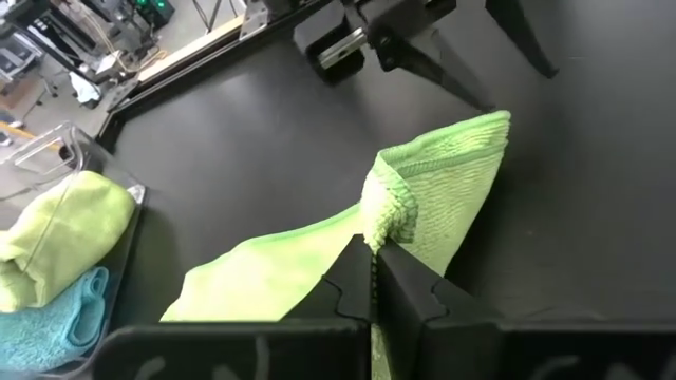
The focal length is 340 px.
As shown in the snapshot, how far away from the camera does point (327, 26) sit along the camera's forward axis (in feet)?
0.644

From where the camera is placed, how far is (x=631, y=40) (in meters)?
0.263

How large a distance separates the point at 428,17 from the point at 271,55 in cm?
37.6

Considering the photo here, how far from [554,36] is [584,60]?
0.044 m

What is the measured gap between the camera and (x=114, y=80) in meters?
3.904

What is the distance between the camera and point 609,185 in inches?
8.31

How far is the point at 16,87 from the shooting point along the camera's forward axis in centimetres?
380.2

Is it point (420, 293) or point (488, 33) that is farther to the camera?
point (488, 33)

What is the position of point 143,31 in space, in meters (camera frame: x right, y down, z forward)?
(-2.519, -2.064, 4.311)

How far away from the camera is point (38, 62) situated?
3.907 m

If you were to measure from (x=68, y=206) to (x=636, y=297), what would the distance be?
0.459 m

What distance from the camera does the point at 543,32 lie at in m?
0.307

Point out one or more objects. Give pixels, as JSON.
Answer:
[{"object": "towel", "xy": [390, 206]}]

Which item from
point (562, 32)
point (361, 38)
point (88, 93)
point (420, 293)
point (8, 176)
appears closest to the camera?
point (420, 293)

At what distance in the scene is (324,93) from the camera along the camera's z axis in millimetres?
401

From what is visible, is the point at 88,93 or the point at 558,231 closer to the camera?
the point at 558,231

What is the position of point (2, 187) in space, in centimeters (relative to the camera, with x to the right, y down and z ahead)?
(-42.0, -0.7, 42.1)

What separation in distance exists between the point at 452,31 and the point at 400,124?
13.2 centimetres
